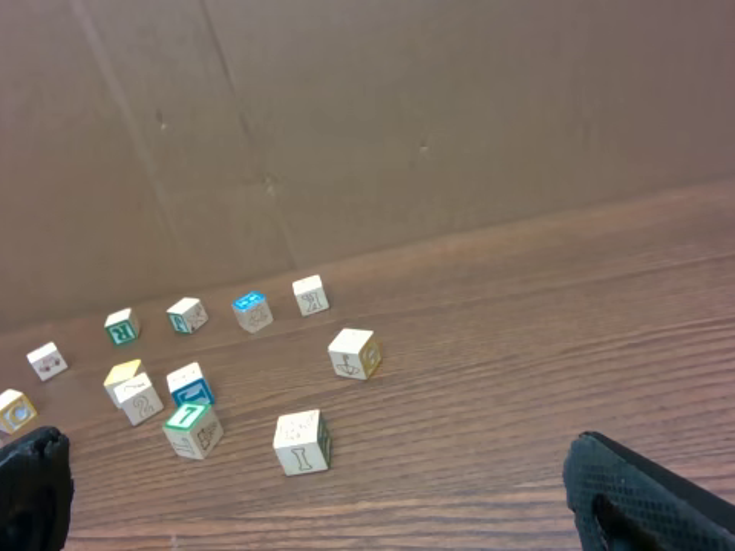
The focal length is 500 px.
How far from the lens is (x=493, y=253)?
1.829ft

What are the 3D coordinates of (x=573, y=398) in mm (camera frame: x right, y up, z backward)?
(137, -83, -344)

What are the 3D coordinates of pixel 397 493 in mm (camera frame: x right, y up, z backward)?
(18, -134, -308)

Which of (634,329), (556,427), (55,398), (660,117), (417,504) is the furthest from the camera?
(660,117)

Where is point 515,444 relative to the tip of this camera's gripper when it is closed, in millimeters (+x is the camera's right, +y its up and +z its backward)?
(100, -72, -226)

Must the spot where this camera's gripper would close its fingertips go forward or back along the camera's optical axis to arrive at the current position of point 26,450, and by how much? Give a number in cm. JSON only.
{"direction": "back", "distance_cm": 1.8}

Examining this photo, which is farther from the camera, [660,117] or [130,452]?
[660,117]

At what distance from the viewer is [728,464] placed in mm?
277

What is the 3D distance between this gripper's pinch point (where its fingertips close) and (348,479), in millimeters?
252

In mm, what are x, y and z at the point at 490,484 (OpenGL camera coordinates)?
(72, -123, -298)

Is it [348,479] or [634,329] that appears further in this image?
[634,329]

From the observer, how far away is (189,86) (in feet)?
1.841

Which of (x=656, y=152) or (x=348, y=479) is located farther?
(x=656, y=152)

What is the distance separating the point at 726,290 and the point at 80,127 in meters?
0.691

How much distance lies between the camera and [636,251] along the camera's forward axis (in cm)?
48.8

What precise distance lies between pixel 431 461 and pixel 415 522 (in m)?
0.044

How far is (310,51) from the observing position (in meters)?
0.541

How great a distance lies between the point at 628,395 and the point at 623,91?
365 millimetres

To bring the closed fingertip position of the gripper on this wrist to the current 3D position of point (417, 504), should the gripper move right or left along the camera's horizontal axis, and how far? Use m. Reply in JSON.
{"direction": "right", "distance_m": 0.037}

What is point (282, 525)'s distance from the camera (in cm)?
30.6

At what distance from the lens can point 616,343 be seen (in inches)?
15.00

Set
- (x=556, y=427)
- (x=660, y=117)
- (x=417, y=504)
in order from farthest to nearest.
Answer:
(x=660, y=117), (x=556, y=427), (x=417, y=504)

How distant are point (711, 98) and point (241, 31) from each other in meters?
0.509

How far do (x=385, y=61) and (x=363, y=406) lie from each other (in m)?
0.370

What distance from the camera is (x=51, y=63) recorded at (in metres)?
0.555

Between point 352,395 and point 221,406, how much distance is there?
0.122 m

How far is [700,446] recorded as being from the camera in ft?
0.951
